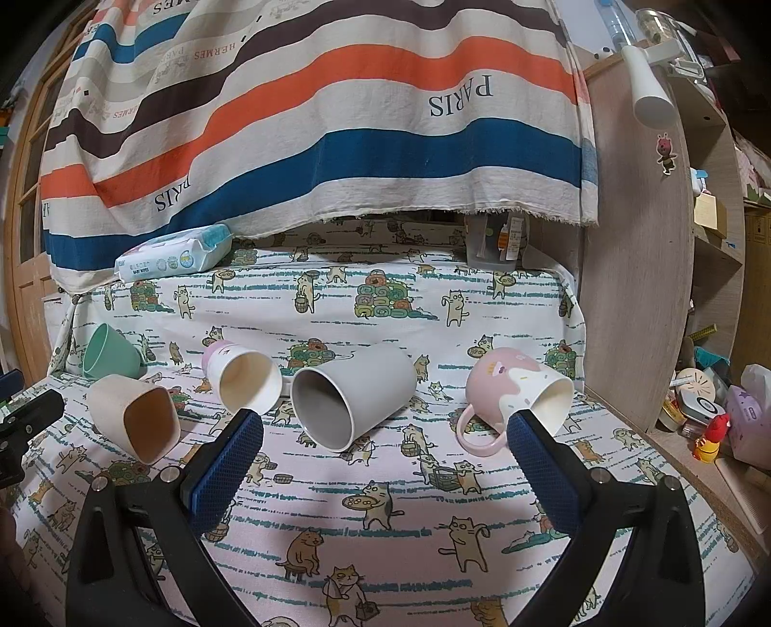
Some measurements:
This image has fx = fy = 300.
In this photo, the way the striped cloth near <260, 116> must go, left or right, to reach the pink mug near <507, 382> is right.
the depth move for the striped cloth near <260, 116> to reach the cat-print cloth near <405, 530>, relative to the camera, is closer
The striped cloth near <260, 116>, when compared with the cat-print cloth near <405, 530> in the photo, sits on the left.
Left/right direction to push the white cup near <357, 384> to the pink mug near <507, 382>: right.
